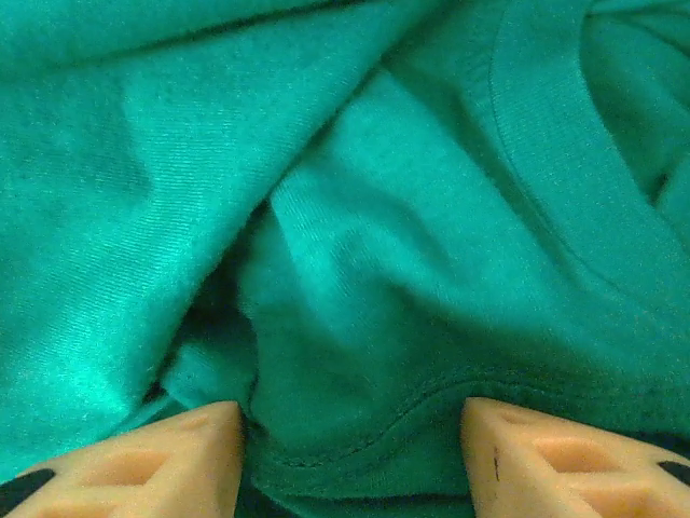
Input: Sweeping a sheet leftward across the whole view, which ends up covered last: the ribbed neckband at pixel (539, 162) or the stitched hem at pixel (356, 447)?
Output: the stitched hem
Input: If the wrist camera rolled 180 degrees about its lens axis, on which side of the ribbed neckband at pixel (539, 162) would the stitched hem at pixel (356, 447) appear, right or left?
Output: right
